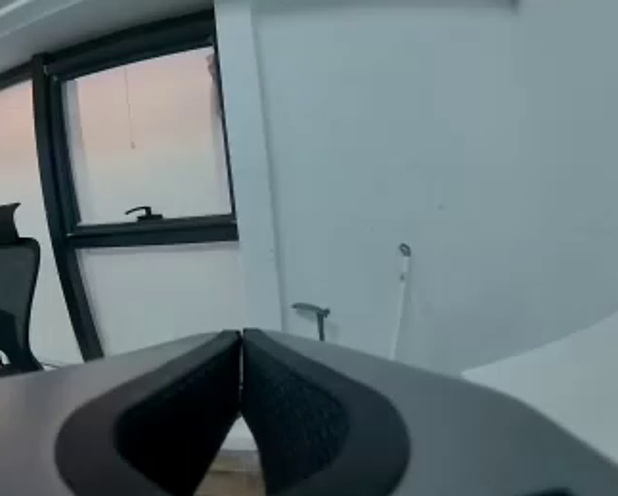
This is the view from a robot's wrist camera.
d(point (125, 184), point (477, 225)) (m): 1.397
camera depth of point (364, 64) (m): 0.771
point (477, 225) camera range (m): 0.958
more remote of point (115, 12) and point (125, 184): point (125, 184)
